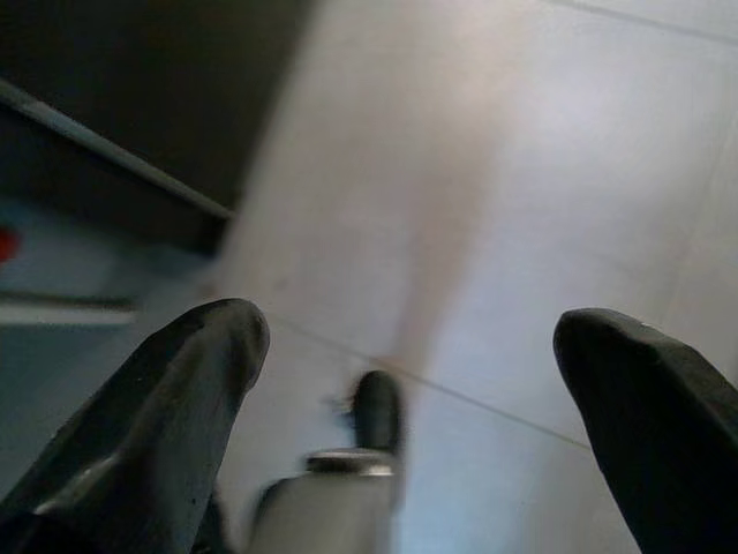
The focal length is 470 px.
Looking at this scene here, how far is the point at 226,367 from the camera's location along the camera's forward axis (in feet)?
0.275

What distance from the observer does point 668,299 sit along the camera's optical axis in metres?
0.588

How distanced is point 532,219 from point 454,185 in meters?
0.113

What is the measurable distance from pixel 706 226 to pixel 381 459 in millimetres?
527

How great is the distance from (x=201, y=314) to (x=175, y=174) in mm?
450

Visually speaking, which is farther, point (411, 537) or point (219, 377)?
point (411, 537)

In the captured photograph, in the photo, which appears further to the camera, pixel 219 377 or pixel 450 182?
pixel 450 182

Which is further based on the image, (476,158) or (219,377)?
(476,158)

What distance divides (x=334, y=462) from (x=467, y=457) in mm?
349

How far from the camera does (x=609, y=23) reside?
2.062 feet

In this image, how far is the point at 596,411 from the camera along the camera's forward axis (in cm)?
8.7

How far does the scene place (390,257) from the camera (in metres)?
0.639

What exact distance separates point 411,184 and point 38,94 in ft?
1.420

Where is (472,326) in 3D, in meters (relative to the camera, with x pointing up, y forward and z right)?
(-0.074, 0.617, 0.134)

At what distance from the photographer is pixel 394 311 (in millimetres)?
633

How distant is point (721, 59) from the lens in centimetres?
60.8

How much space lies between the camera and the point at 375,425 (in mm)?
592

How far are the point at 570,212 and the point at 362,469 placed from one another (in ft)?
1.495

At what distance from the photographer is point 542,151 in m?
0.625

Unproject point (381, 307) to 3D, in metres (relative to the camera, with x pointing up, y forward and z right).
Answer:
(-0.051, 0.636, 0.013)

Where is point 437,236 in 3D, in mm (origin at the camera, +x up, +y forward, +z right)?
(47, 633, 90)
